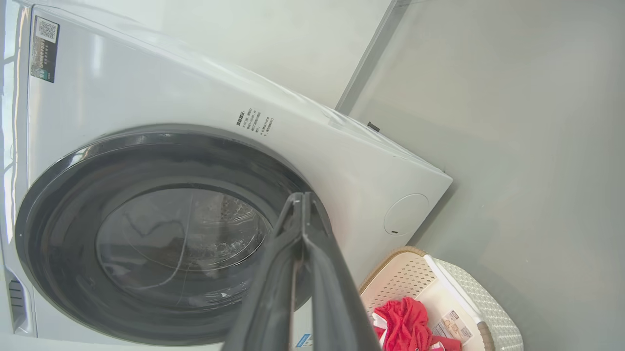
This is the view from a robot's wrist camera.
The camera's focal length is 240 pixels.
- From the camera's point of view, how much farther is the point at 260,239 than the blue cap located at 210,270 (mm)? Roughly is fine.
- Blue cap not visible.
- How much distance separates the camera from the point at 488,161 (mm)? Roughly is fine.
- Approximately 488 millimeters.
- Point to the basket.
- 468,298
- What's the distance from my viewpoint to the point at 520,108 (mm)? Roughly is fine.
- Approximately 455 millimeters.
